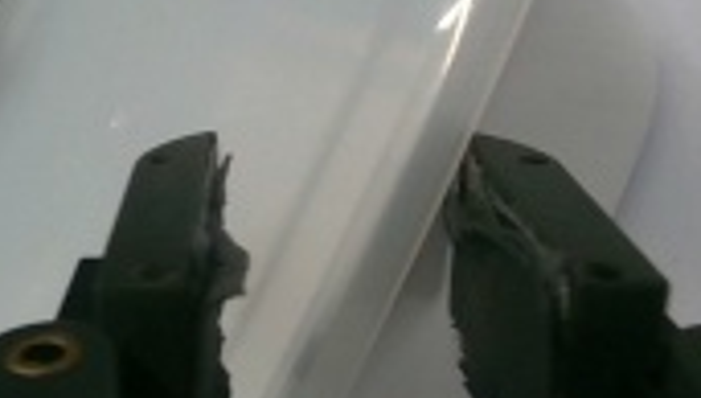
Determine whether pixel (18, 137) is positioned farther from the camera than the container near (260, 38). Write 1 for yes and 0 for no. 1
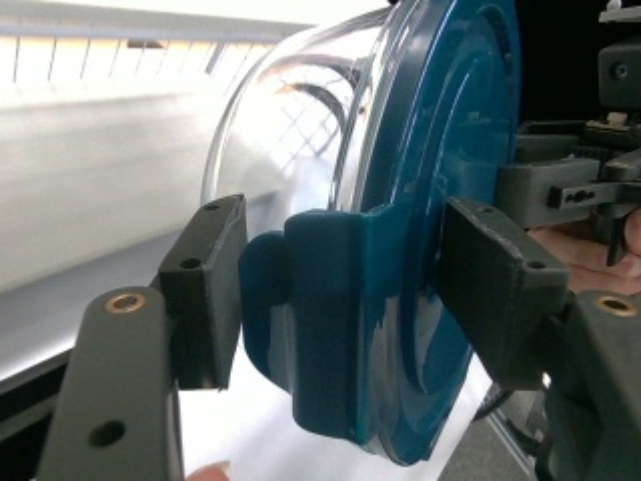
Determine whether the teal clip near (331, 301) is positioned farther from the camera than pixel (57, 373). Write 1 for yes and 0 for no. 1
